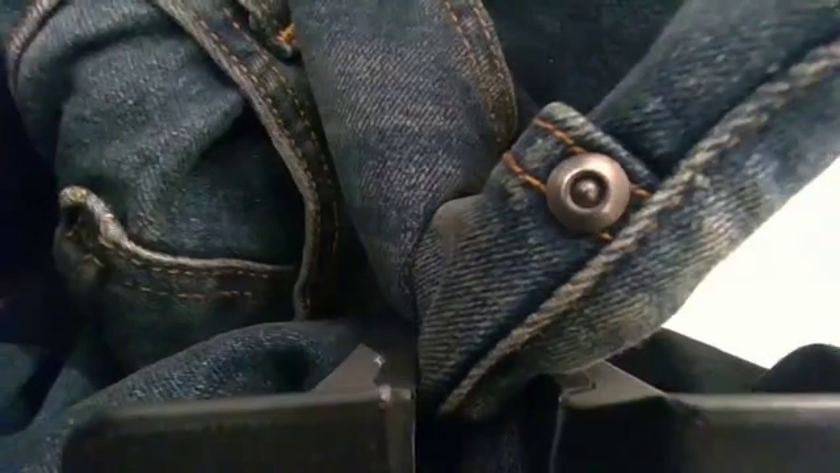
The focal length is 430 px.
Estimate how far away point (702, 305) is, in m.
0.23
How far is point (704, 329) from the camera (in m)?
0.22
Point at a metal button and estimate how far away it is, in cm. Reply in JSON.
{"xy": [587, 188], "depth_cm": 6.6}
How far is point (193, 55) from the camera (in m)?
0.14
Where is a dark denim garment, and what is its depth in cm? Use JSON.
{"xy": [260, 142], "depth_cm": 14.0}
